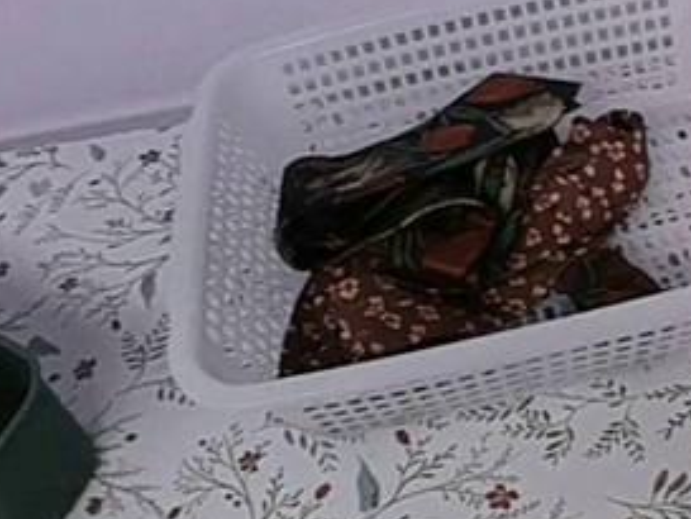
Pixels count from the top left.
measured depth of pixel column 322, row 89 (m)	0.540
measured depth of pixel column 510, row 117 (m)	0.502
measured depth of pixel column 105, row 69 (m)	0.688
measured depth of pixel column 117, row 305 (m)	0.567
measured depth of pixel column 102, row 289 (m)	0.579
